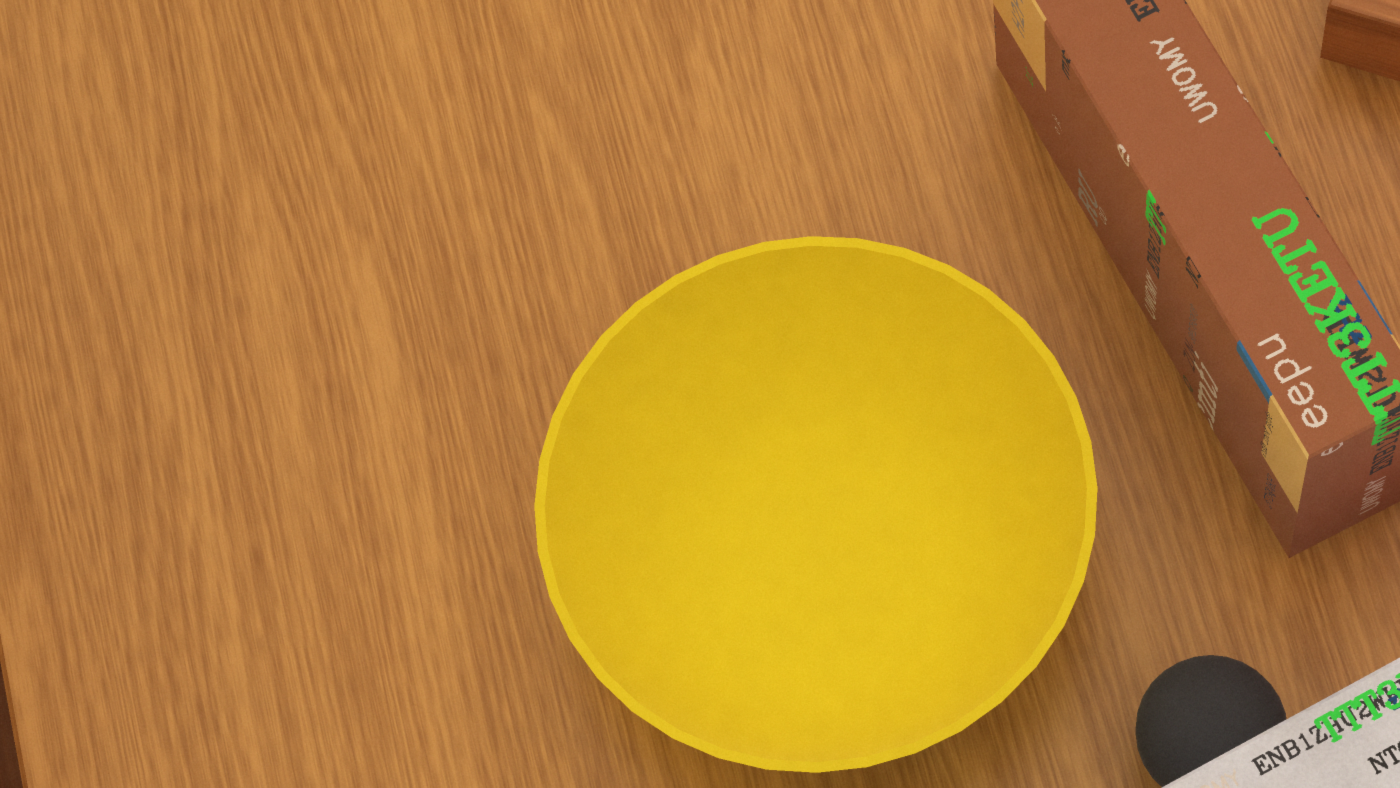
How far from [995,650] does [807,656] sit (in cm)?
5.9

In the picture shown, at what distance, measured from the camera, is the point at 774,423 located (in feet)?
3.402

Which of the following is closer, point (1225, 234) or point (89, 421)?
point (1225, 234)

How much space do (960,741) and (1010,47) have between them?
0.692ft

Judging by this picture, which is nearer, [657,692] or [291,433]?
[657,692]

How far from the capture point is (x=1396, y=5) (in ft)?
3.372

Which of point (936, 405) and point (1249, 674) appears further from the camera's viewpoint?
point (936, 405)

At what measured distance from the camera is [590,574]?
100.1 centimetres

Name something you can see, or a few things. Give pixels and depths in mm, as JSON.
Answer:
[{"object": "bowl", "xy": [815, 504], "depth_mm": 1028}]

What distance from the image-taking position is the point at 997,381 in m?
1.010

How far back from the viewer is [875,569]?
3.343 feet

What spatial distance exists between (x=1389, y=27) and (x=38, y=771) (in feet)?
1.516

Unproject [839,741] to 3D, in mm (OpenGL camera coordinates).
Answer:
(40, -99, -978)

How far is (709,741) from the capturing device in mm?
963

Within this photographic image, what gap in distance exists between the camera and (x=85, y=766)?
102.8 cm

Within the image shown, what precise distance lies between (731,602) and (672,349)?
77 millimetres

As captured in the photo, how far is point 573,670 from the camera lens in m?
1.022

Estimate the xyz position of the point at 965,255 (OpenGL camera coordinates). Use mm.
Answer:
(82, 43, -1054)
